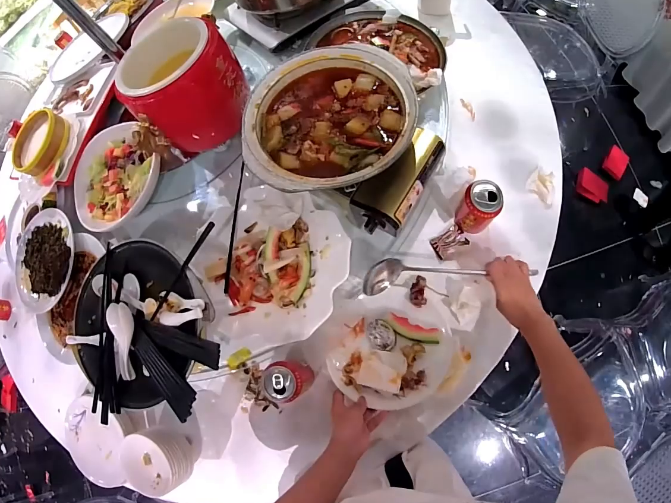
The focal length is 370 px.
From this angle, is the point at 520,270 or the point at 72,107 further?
the point at 72,107

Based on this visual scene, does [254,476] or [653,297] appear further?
[653,297]

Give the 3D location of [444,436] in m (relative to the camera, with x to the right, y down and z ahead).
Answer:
(0.432, 0.703, 1.233)

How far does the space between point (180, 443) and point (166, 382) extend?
0.197 m

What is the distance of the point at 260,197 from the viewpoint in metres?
0.623

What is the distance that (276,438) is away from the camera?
60.5cm

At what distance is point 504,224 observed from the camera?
62.0 cm

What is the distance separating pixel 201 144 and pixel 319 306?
0.410 metres

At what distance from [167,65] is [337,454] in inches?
28.11

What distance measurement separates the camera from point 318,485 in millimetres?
398

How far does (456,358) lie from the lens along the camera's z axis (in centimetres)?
57.6

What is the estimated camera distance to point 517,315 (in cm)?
48.1

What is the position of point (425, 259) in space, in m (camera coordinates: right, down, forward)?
(0.157, 0.013, 0.628)

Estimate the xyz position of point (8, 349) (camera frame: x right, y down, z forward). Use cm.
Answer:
(-99.9, 26.8, 74.6)

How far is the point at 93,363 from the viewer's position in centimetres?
51.5

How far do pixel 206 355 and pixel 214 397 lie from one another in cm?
23.5

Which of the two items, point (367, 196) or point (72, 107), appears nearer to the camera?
point (367, 196)

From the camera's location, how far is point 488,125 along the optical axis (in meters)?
0.671

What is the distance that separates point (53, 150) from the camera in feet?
2.059

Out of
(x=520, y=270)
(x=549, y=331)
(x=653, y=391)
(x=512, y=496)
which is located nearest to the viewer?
(x=549, y=331)

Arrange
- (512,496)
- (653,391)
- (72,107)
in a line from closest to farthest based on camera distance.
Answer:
(72,107), (653,391), (512,496)

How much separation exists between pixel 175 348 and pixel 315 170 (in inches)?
13.00

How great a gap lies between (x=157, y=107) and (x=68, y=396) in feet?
2.433
